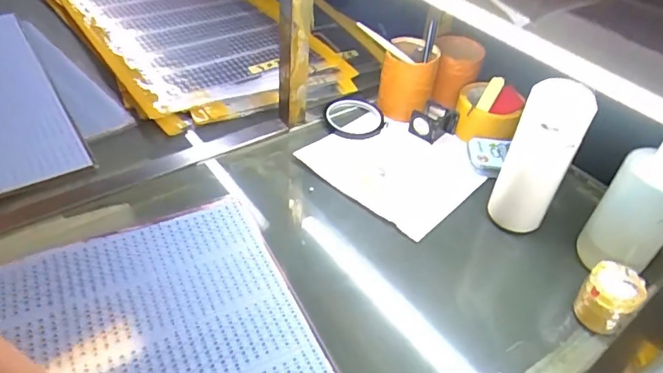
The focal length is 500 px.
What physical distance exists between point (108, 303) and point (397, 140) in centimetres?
44.9

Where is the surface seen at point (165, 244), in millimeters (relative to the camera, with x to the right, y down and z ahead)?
(-187, 66, 559)

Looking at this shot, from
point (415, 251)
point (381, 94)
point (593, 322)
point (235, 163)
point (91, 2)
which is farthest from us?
point (91, 2)

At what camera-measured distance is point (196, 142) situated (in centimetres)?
70.4

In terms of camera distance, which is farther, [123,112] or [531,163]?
[123,112]

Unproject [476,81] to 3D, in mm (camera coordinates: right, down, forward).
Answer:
(223, -162, 763)

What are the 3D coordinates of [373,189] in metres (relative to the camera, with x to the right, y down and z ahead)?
(0.063, 0.005, 0.750)

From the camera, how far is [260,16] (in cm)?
94.5

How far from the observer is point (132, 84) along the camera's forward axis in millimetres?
757

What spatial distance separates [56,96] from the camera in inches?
29.61

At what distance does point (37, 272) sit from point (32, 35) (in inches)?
21.10

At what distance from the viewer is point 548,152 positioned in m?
0.522

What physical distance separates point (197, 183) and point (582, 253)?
0.479 m

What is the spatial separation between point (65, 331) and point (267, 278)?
0.199m

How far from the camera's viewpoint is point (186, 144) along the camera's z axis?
2.295 feet

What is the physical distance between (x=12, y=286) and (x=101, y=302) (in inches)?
3.54

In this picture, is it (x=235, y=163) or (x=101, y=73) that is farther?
(x=101, y=73)

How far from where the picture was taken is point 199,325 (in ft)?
1.596

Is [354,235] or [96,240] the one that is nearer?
[96,240]

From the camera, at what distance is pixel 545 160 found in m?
0.530

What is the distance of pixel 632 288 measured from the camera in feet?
1.621

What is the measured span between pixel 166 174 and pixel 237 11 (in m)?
0.450

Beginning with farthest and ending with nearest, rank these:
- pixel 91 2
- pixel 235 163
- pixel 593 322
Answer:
pixel 91 2, pixel 235 163, pixel 593 322
